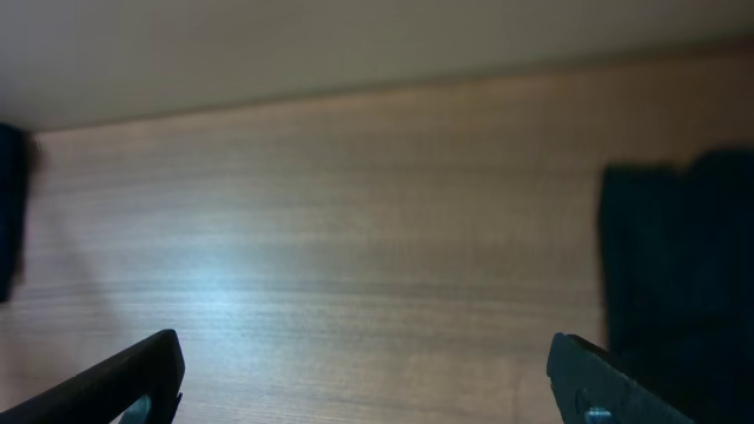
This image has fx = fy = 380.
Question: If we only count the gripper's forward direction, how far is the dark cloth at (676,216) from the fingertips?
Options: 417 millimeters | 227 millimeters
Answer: 227 millimeters

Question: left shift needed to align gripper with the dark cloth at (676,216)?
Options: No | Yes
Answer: No

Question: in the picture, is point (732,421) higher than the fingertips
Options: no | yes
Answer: no

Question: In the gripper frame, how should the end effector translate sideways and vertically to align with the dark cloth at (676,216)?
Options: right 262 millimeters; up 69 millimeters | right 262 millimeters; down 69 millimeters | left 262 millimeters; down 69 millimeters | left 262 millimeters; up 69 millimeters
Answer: right 262 millimeters; down 69 millimeters

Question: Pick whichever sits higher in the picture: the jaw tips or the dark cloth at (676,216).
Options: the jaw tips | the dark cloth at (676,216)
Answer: the dark cloth at (676,216)

